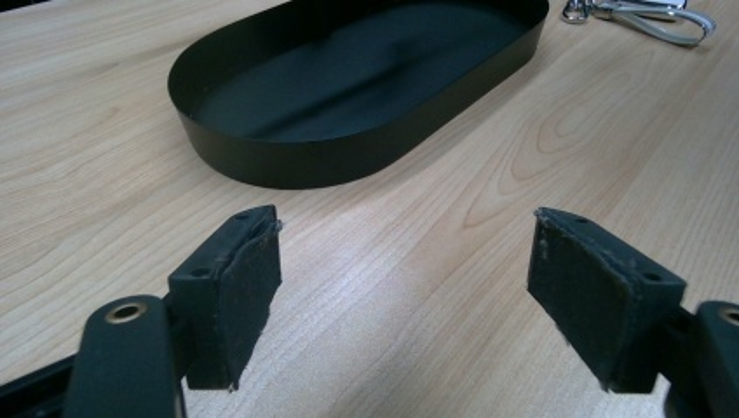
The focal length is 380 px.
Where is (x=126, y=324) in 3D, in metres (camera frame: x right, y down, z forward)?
(-0.039, 0.019, 0.061)

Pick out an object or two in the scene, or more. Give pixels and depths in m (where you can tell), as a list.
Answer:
- ring [649,18]
- tray [288,161]: 0.180 m

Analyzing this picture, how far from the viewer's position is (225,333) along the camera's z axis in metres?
0.070

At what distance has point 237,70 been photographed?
26.7 cm

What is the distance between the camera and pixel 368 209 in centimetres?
18.5

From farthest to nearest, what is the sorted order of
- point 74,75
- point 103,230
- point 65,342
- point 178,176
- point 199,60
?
point 74,75 → point 199,60 → point 178,176 → point 103,230 → point 65,342

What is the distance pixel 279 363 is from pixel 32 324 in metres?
0.100

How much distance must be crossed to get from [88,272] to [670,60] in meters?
0.397

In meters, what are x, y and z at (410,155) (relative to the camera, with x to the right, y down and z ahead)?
(0.023, -0.030, 0.212)

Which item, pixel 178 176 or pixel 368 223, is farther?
pixel 178 176

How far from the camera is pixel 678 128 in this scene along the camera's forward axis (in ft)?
0.749

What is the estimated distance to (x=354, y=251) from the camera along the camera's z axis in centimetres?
16.9

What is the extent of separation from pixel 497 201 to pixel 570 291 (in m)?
0.111

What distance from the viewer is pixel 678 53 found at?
0.292 meters

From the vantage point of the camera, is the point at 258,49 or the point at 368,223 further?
the point at 258,49

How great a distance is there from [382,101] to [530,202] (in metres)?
0.113

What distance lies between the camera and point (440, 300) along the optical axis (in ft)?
0.502

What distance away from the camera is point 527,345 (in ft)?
0.461
